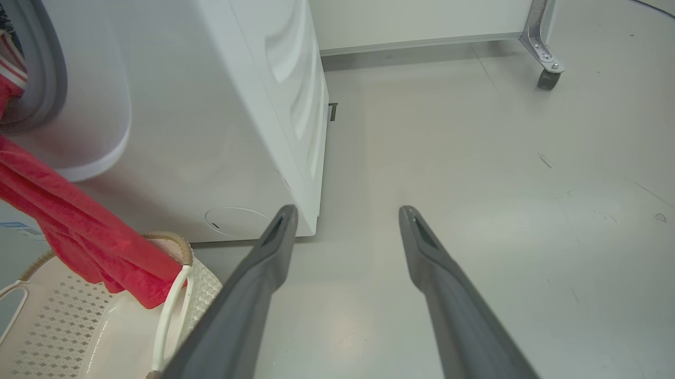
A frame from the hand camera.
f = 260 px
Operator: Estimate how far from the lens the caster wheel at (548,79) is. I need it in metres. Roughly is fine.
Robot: 0.60 metres, roughly.
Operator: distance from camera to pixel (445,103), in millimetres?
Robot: It's 641 millimetres away.
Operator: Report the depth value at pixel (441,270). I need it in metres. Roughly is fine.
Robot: Roughly 0.07 metres from the viewpoint.
